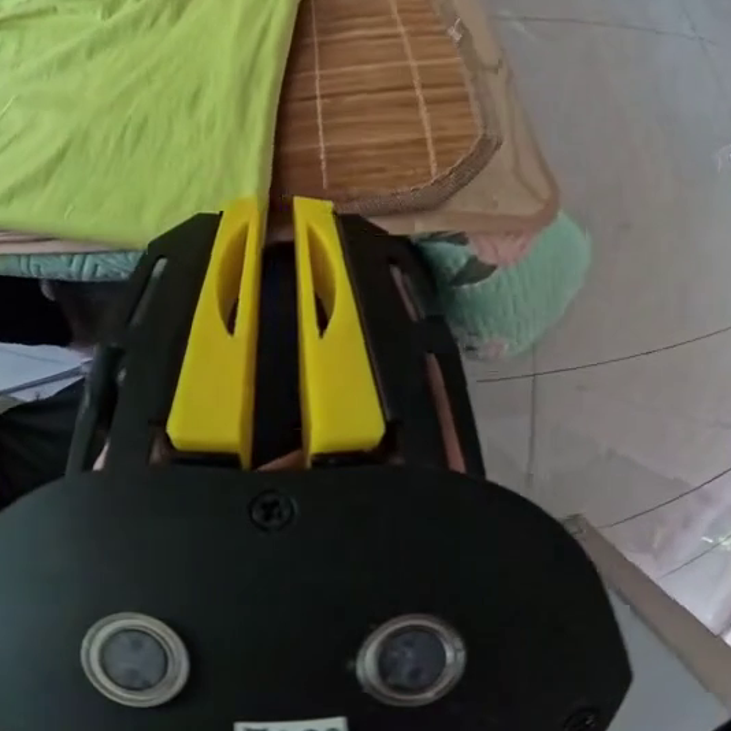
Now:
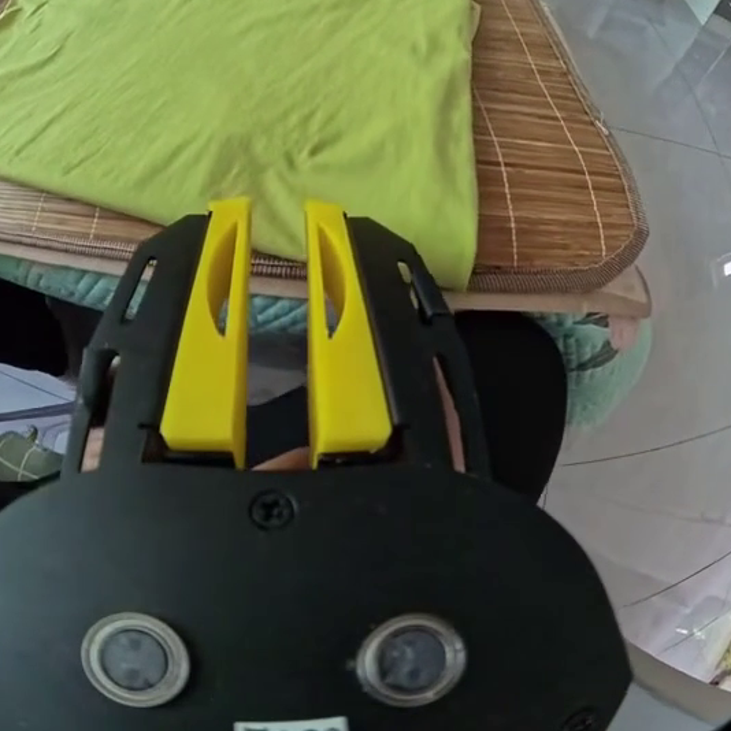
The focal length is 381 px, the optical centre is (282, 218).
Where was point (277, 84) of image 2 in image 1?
[132, 66]
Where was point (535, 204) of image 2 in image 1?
[352, 131]
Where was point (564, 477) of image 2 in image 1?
[546, 384]
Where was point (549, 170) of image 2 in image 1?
[373, 93]
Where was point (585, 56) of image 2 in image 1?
out of view
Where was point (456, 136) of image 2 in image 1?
[265, 82]
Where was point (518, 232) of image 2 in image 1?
[328, 162]
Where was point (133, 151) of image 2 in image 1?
[30, 152]
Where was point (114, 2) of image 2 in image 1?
[21, 12]
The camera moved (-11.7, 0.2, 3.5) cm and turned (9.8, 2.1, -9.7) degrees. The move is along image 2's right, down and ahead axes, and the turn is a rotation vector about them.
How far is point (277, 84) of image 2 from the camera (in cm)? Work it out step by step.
Match in image 1: (132, 66)
Lens distortion: too large to triangulate
Estimated depth ≈ 27.8 cm
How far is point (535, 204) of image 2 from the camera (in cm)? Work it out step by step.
Match in image 1: (352, 131)
Lens distortion: too large to triangulate
Estimated depth ≈ 20.6 cm
